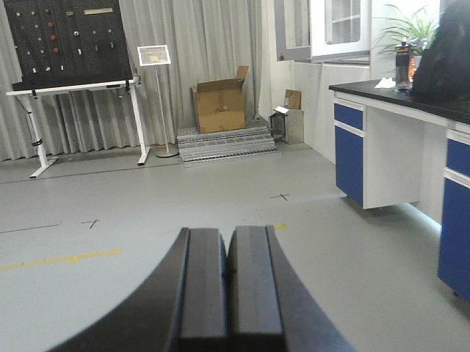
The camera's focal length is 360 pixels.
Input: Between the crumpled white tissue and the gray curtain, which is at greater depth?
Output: gray curtain
